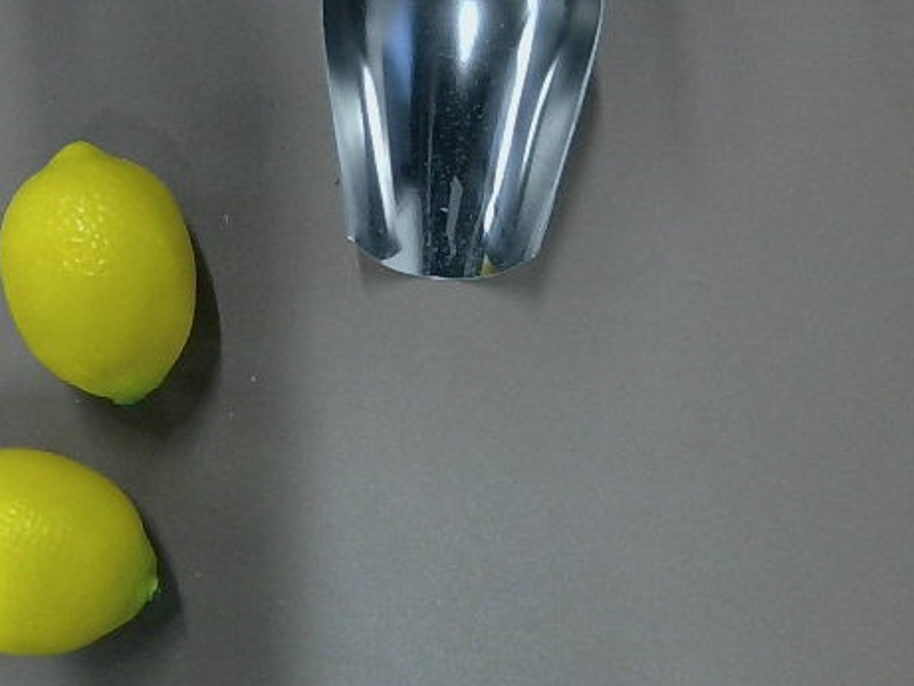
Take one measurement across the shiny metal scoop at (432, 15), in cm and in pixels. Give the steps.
Actual size ≈ 9.7 cm
Edge pixels: (324, 15), (599, 15)
Size in the image = 599 - 324 = 275 px
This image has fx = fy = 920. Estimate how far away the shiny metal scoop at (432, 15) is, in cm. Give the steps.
Depth = focal length * actual size / size in the image = 920 * 9.7 / 275 = 32.5 cm
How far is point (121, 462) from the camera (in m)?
0.368
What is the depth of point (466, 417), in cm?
36.0
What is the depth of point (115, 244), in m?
0.307
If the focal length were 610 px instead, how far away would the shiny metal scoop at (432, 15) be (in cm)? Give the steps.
Depth = focal length * actual size / size in the image = 610 * 9.7 / 275 = 21.5 cm
